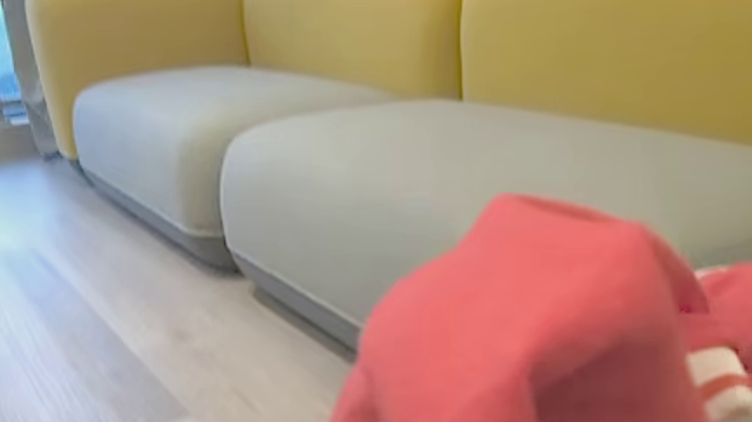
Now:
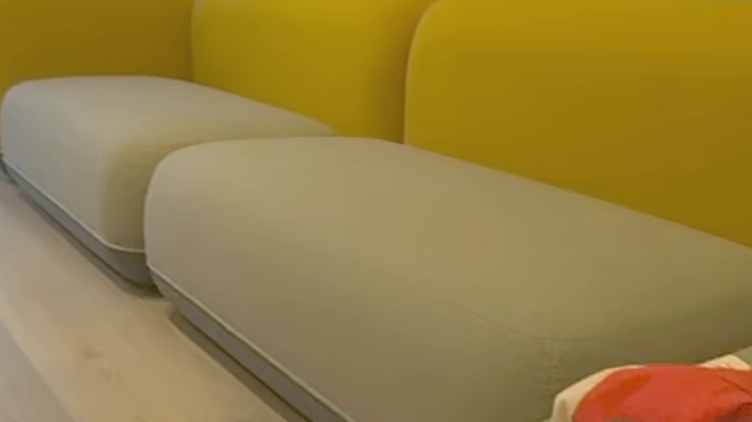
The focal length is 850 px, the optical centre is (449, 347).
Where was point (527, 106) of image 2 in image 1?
[585, 48]
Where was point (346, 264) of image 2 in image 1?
[421, 219]
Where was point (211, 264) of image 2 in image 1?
[289, 237]
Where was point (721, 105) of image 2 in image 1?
out of view
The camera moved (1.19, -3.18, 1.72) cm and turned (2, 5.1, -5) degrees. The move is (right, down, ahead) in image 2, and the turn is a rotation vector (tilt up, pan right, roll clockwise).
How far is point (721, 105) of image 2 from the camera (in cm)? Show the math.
Match in image 1: out of view, so can't triangulate
Estimated depth ≈ 129.1 cm
